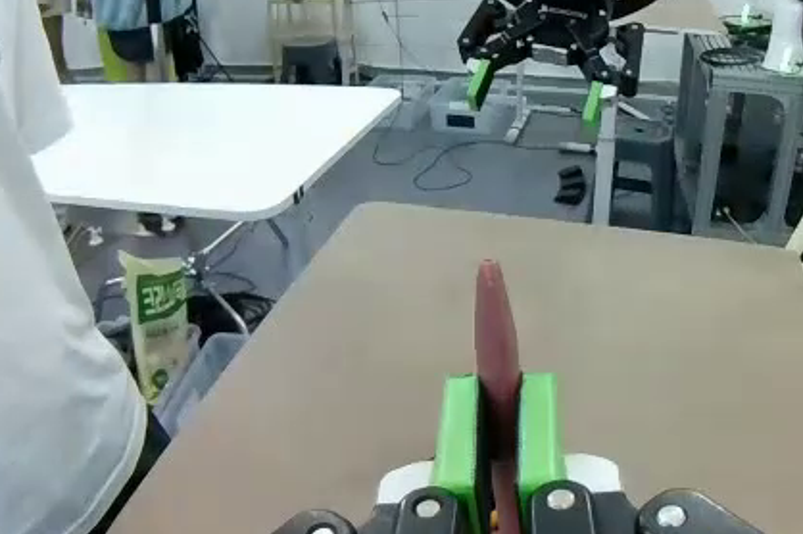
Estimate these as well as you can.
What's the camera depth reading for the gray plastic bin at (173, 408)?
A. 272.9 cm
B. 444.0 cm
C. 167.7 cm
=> C.
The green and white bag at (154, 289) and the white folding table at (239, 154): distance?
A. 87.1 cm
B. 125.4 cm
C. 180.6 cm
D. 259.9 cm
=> A.
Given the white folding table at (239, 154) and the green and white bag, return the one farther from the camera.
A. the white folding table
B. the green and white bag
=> B.
